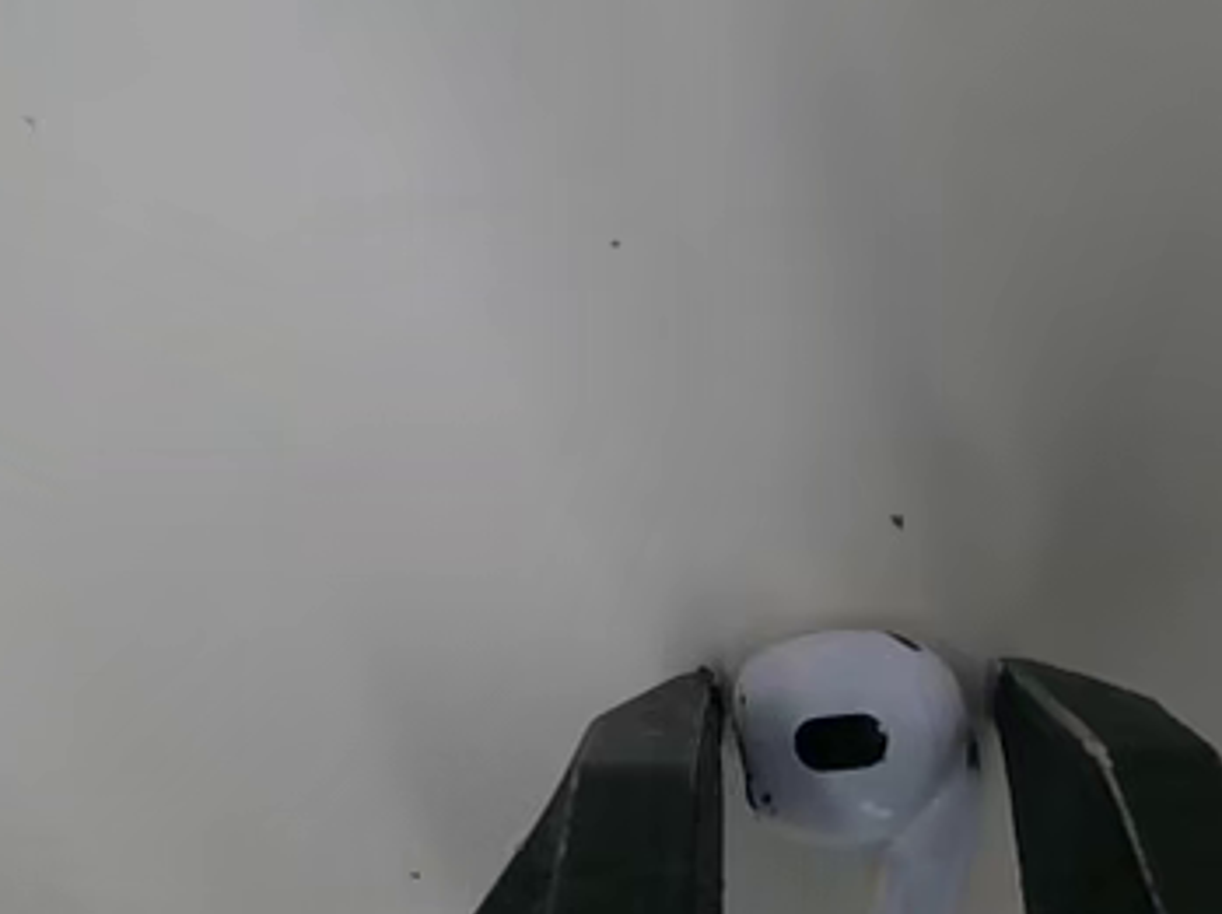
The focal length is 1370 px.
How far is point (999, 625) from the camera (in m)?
0.101
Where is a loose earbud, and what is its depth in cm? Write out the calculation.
Pixel: (852, 754)
Edges: (787, 829), (975, 790)
Apparent span = √((975 − 787)² + (829 − 790)²) = 192 px
Real span ≈ 1.5 cm
Depth = focal length × real span / apparent span = 1370 × 1.5 / 192 = 10.7 cm
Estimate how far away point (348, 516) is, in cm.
10.1
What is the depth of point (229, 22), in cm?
8.7
